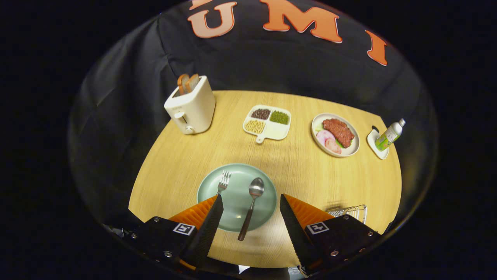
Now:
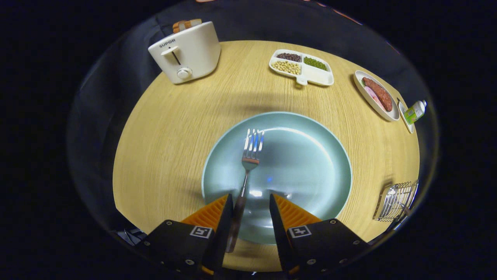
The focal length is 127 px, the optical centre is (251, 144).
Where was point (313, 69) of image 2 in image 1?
[273, 125]
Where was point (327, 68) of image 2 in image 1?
[287, 121]
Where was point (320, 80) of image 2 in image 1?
[276, 135]
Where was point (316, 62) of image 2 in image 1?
[281, 115]
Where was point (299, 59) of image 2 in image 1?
[267, 115]
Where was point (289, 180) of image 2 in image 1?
[241, 199]
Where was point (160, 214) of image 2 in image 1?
[167, 214]
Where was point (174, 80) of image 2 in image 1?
[184, 132]
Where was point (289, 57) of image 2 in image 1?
[260, 114]
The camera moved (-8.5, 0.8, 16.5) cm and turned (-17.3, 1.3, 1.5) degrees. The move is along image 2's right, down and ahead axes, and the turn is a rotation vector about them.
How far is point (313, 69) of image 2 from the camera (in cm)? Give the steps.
Same point in image 1: (273, 125)
Lens distortion: too large to triangulate
Depth by eye: about 23.3 cm
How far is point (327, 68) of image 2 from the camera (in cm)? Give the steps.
Same point in image 1: (287, 121)
Lens distortion: too large to triangulate
Depth by eye: about 24.0 cm
